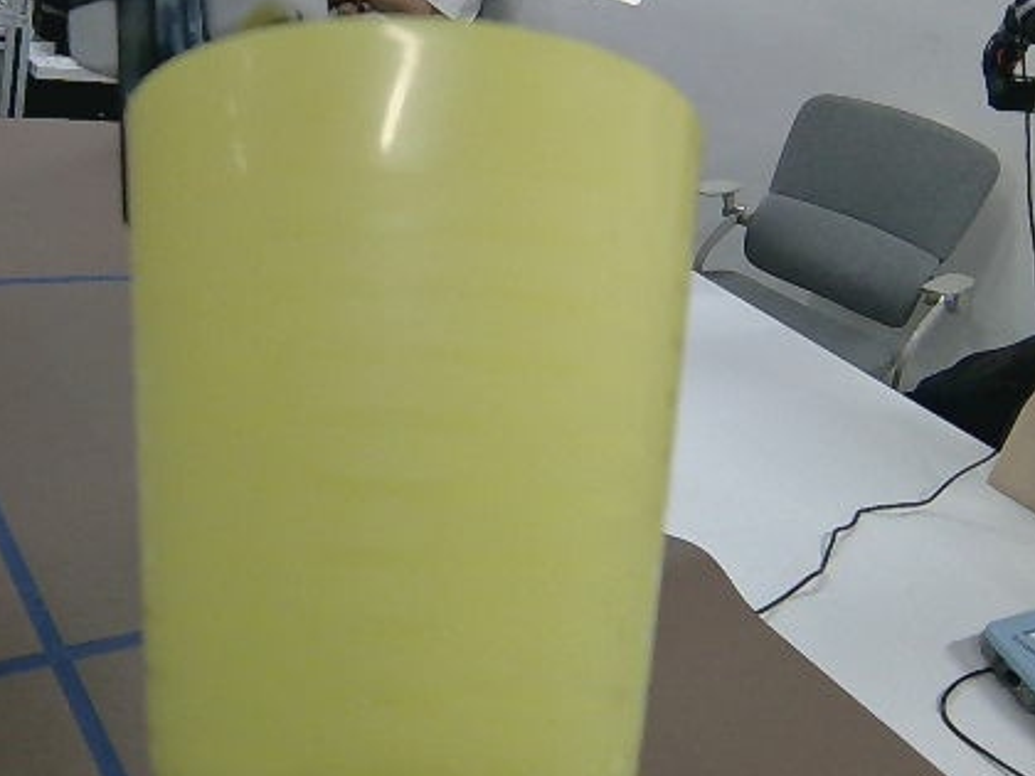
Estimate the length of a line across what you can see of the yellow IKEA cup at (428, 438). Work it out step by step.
Actual size ~ 6.8 cm
Opposite edges: (140, 423), (669, 451)
Size in the image = sqrt((669 - 140)**2 + (451 - 423)**2) = 530 px
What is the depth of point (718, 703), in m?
0.612
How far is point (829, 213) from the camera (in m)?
2.561
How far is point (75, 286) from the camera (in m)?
0.900
